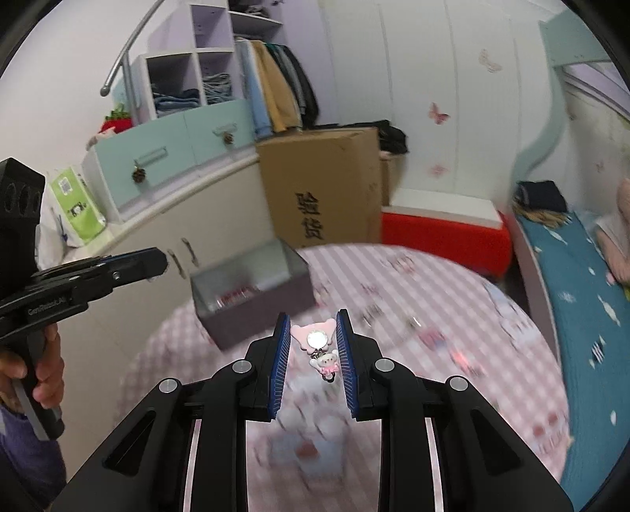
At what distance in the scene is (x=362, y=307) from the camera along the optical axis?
12.10 inches

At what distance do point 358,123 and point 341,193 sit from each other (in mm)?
645

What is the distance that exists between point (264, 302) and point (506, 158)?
1540mm

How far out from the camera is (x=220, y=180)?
0.85 meters

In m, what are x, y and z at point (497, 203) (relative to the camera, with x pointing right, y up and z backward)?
(1.176, 0.374, -1.163)

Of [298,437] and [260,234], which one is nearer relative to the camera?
[298,437]

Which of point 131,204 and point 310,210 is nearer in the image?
point 131,204

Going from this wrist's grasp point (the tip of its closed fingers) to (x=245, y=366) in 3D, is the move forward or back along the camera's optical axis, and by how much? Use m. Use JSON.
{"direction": "back", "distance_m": 0.052}

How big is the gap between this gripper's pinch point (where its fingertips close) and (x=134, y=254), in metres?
0.13

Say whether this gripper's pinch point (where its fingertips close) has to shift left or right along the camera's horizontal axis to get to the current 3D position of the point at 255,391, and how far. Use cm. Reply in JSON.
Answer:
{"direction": "left", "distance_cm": 1.9}

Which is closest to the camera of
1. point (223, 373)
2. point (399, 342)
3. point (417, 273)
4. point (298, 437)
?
point (223, 373)

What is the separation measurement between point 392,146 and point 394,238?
0.51 metres

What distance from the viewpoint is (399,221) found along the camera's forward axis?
121.4cm

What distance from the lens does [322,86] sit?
1198 mm

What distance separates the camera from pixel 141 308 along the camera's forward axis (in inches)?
25.16

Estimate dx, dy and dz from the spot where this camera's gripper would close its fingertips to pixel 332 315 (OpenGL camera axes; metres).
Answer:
(0.027, -0.031, -0.175)

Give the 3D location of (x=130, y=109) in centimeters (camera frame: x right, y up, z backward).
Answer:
(-64.3, 54.6, -55.6)

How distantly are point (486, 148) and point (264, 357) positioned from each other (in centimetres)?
156.2

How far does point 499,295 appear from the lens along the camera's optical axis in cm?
26.9

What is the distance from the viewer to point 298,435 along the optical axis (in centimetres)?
18.7

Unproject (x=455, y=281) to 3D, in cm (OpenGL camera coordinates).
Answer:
(21.2, -2.8, -31.1)

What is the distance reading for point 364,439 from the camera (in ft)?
0.57

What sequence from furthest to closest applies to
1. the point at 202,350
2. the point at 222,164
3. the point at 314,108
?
the point at 314,108
the point at 222,164
the point at 202,350

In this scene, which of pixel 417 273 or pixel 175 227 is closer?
pixel 417 273

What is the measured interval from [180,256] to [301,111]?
1.02 meters

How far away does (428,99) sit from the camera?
1.04 metres
